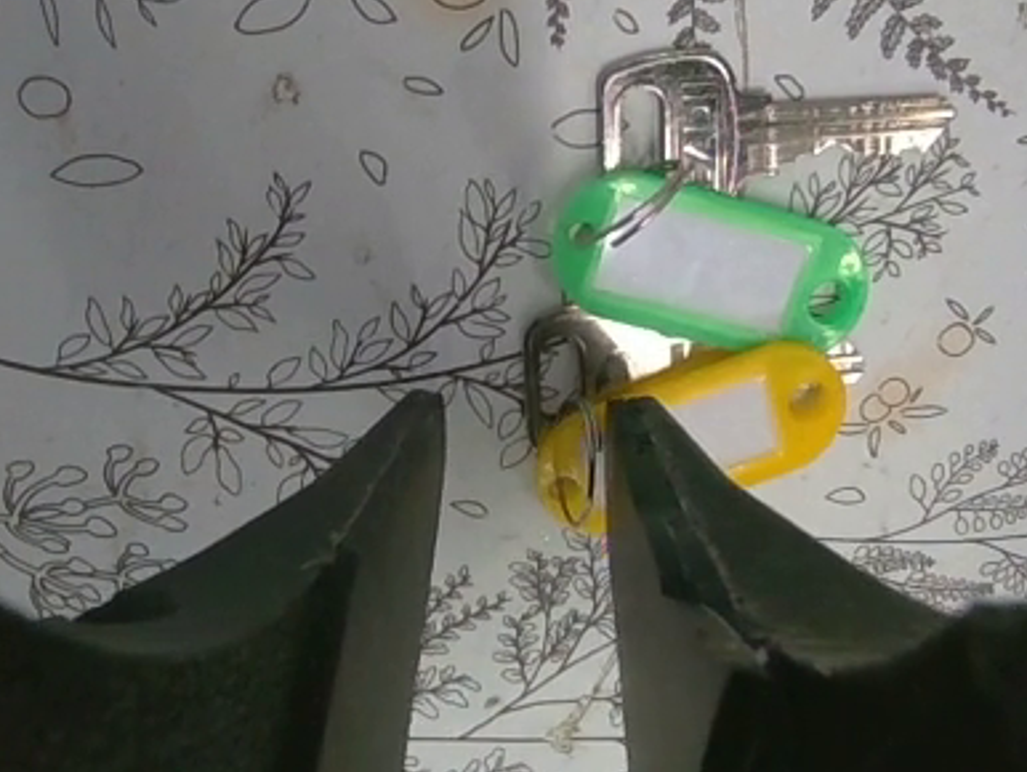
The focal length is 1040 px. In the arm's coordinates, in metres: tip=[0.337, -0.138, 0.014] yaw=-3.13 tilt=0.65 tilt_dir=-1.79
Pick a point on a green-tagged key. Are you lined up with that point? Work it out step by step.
Green-tagged key: pixel (671, 256)
Going straight down, the gripper lands at: (511, 406)
Offset right in the picture ≈ 0.022 m
Offset up in the picture ≈ 0.024 m
Picture right, in the arm's axes = (cos(yaw), sin(yaw)) = (cos(-3.13), sin(-3.13)) = (-1.000, -0.012)
Picture up, in the arm's axes = (-sin(yaw), cos(yaw)) = (0.012, -1.000)
Move = offset right × picture right + offset up × picture up = 0.022 × (-1.000, -0.012) + 0.024 × (0.012, -1.000) = (-0.022, -0.024) m
Goal = tip + move = (0.337, -0.138) + (-0.022, -0.024) = (0.315, -0.162) m
Distance to move = √((-0.022)² + (-0.024)²) = 0.033 m
Lined up (within 0.02 m)? 0.033 ≥ 0.02, so no
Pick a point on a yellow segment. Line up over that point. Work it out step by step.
Yellow segment: pixel (807, 389)
Going straight down, the gripper lands at: (511, 406)
Offset right in the picture ≈ 0.044 m
Offset up in the picture ≈ 0.002 m
Picture right, in the arm's axes = (cos(yaw), sin(yaw)) = (cos(-3.13), sin(-3.13)) = (-1.000, -0.012)
Picture up, in the arm's axes = (-sin(yaw), cos(yaw)) = (0.012, -1.000)
Move = offset right × picture right + offset up × picture up = 0.044 × (-1.000, -0.012) + 0.002 × (0.012, -1.000) = (-0.044, -0.003) m
Goal = tip + move = (0.337, -0.138) + (-0.044, -0.003) = (0.293, -0.141) m
Distance to move = √((-0.044)² + (-0.003)²) = 0.044 m
Lined up to begin with (within 0.02 m)? 0.044 ≥ 0.02, so no
